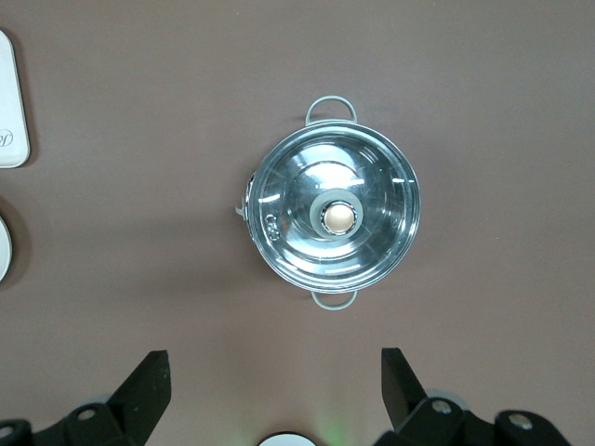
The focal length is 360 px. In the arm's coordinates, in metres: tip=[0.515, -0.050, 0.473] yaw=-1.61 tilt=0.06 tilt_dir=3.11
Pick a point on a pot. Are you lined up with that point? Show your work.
Pot: at (335, 216)
Spot straight below the gripper: (290, 216)
Offset right in the image ≈ 0.058 m
Offset up in the image ≈ 0.019 m
Image right, in the arm's axes = (cos(yaw), sin(yaw)) = (cos(-1.61), sin(-1.61)) = (-0.039, -0.999)
Image up, in the arm's axes = (-sin(yaw), cos(yaw)) = (0.999, -0.039)
Move = offset right · image right + offset up · image up = 0.058 · (-0.039, -0.999) + 0.019 · (0.999, -0.039) = (0.017, -0.059) m
Target = tip + move = (0.515, -0.050) + (0.017, -0.059) = (0.532, -0.109) m
Distance to move = √(0.017² + (-0.059)²) = 0.061 m
Lined up (within 0.02 m)? 0.061 ≥ 0.02, so no
